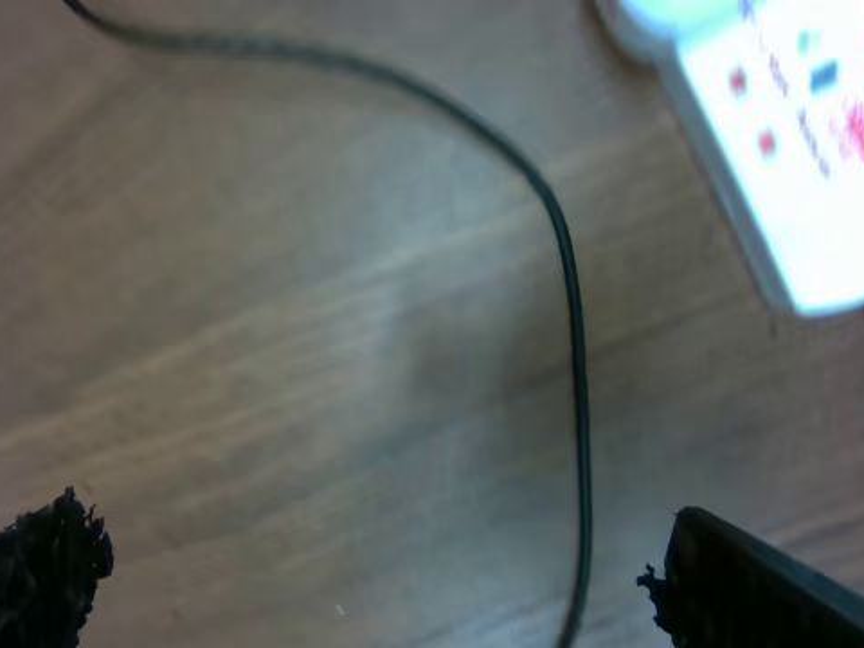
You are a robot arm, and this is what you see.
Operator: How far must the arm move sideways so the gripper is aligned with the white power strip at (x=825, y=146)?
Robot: 13.9 cm right
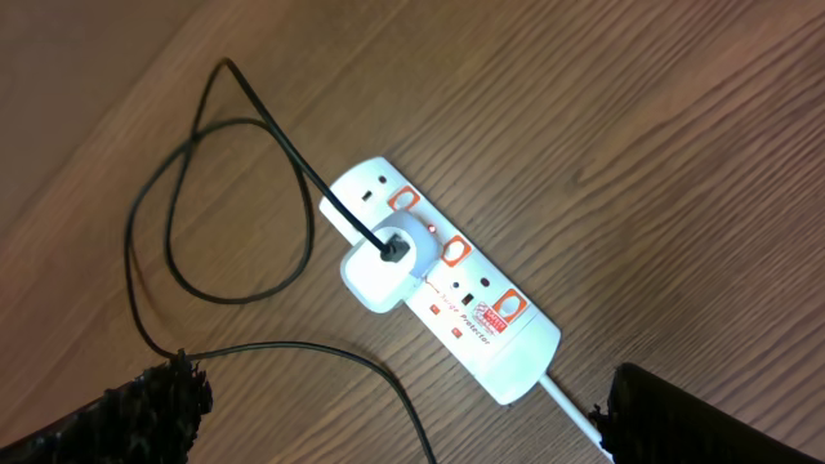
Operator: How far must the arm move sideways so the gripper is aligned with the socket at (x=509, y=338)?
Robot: 6.8 cm right
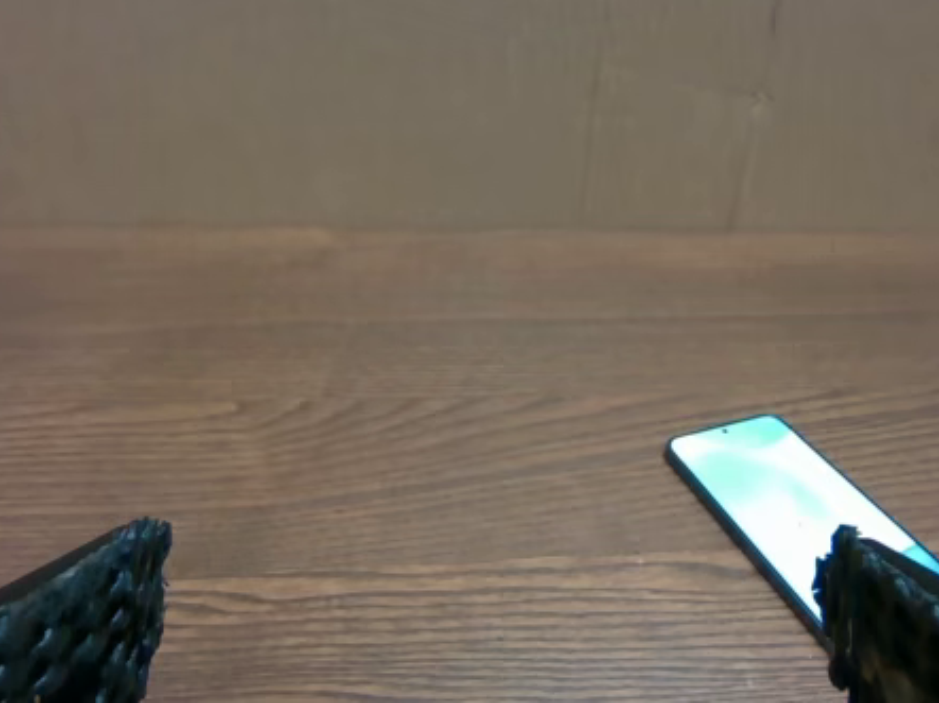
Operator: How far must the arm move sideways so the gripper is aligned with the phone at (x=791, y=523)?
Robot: 13.4 cm right
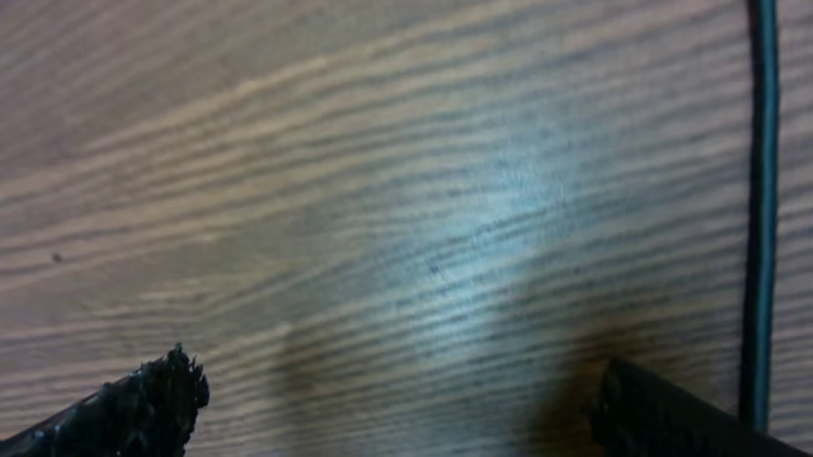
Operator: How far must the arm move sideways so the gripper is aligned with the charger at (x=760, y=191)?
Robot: 8.8 cm right
